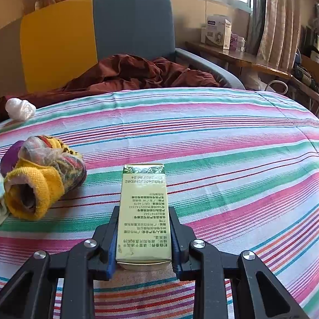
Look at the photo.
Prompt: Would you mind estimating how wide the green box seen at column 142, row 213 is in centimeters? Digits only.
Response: 3.0

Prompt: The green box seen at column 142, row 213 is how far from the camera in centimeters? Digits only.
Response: 9.7

